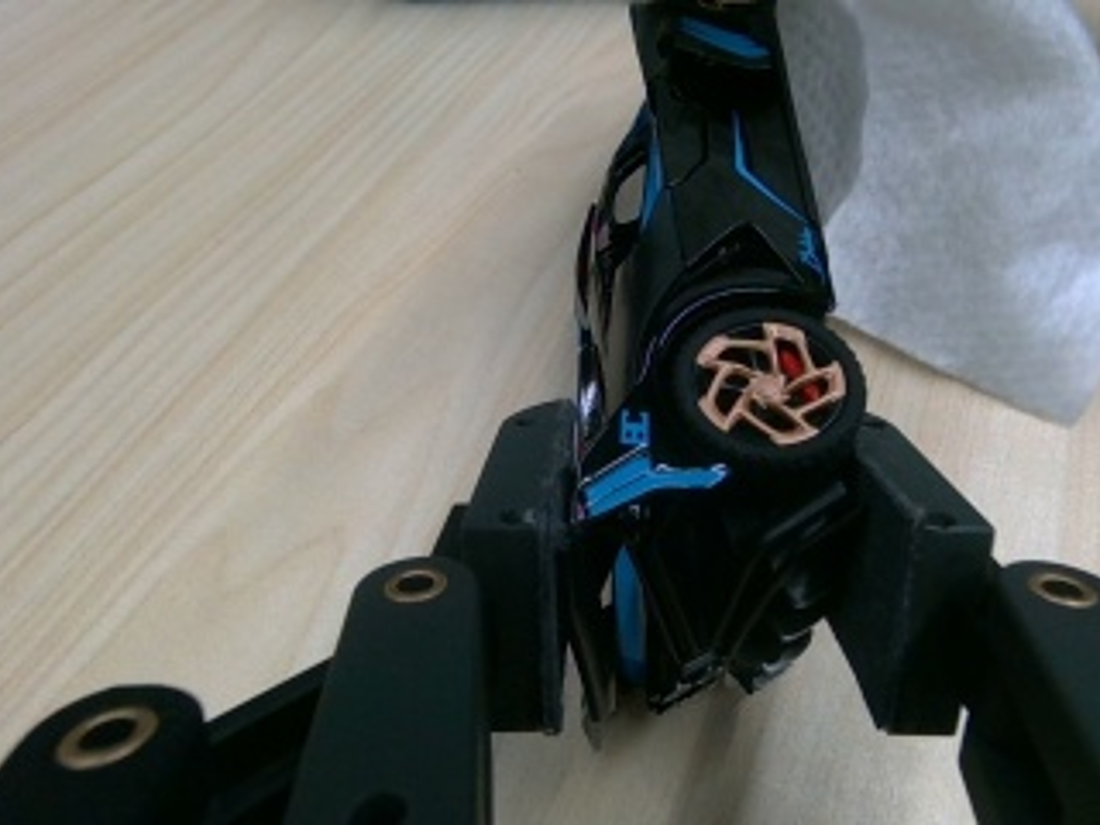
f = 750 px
(1) Fingers open to 0.9 cm. Is the wheel too wide for them? (yes/no)
Solution: Yes
(2) right or left: to end up in the horizontal centre of the frame, which way does the wheel move?
Solution: Left
